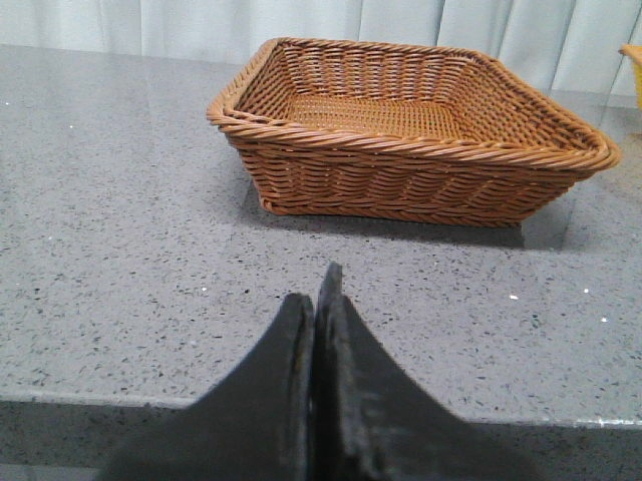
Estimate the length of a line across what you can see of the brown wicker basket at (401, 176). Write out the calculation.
Physical span ≈ 23.2 cm
Edges: (210, 122), (615, 144)
Span in pixels = √((615 − 210)² + (144 − 122)²) = 406 px
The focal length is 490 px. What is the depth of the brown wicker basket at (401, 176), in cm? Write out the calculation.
Distance = focal length × physical span ÷ span in pixels = 490 × 23.2 ÷ 406 = 28.0 cm
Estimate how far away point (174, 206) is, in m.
0.318
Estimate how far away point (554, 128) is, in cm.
34.9
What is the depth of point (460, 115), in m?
0.504
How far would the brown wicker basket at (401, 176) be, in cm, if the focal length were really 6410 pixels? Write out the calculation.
Distance = focal length × physical span ÷ span in pixels = 6410 × 23.2 ÷ 406 = 366.3 cm
